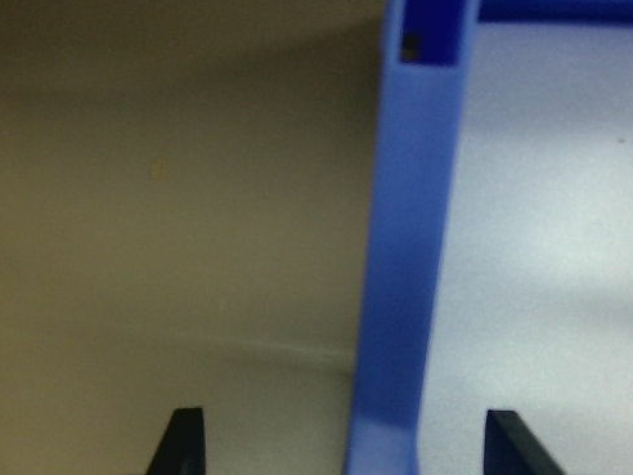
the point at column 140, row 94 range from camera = 225 mm
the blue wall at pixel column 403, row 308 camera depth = 96 mm
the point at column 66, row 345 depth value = 255 mm
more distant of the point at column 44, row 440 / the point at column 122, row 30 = the point at column 44, row 440
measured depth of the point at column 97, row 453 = 267 mm
